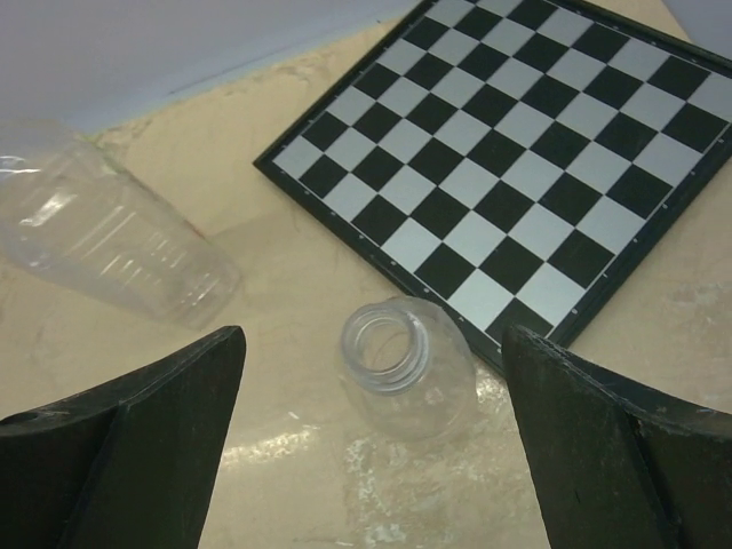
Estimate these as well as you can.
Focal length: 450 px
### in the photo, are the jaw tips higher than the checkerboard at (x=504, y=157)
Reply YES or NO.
NO

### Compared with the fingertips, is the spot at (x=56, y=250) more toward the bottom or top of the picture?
Top

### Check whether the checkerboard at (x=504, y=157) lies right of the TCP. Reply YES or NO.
YES

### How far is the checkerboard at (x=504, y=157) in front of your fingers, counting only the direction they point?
Approximately 235 millimetres

